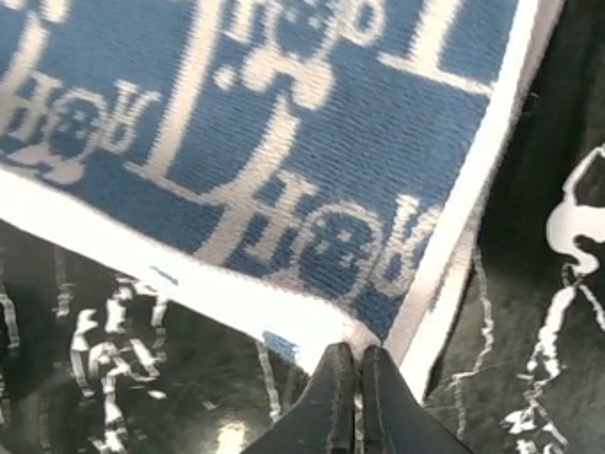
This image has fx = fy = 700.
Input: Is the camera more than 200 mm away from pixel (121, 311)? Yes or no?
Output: Yes.
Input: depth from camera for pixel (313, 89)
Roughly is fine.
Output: 213 mm.
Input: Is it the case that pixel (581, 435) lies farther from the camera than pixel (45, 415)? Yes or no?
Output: No.
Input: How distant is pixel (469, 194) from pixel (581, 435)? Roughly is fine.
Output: 73 mm.
